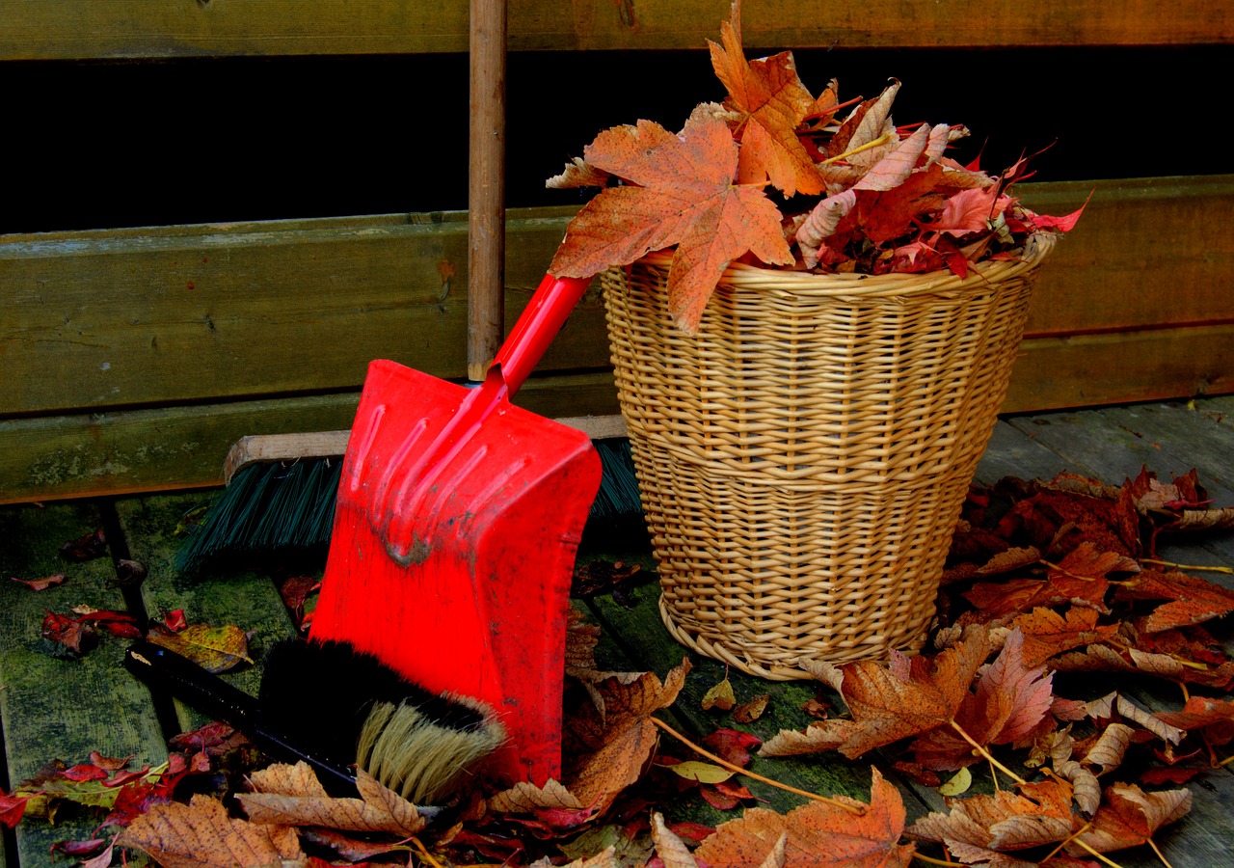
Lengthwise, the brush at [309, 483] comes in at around 1.3 ft.
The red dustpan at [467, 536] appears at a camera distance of 4.0 ft.
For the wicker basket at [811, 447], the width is 1.0 ft.
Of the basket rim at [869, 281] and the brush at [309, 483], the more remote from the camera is the brush.
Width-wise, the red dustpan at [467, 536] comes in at 0.6 ft.
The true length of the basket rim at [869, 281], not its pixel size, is 1.0 ft.
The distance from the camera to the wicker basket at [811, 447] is 4.3 ft.
